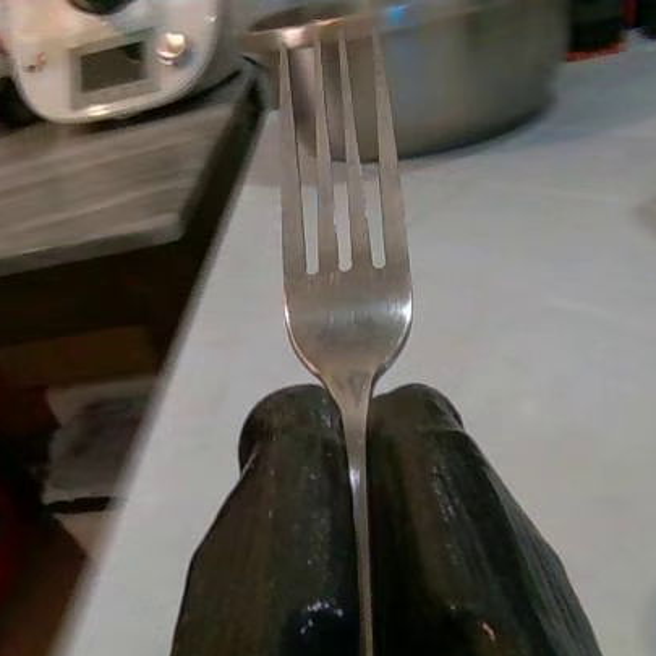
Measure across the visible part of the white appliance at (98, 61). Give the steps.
True size ~ 28.7 cm
Opposite edges: (15, 61), (237, 61)
Apparent size = 237 - 15 = 222 px
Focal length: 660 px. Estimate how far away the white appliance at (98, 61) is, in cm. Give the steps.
Depth = focal length * true size / apparent size = 660 * 28.7 / 222 = 85.3 cm
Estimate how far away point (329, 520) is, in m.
0.067
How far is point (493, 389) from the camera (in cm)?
23.4
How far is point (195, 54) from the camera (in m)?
0.781
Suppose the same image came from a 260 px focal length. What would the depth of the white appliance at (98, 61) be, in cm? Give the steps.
Depth = focal length * true size / apparent size = 260 * 28.7 / 222 = 33.6 cm
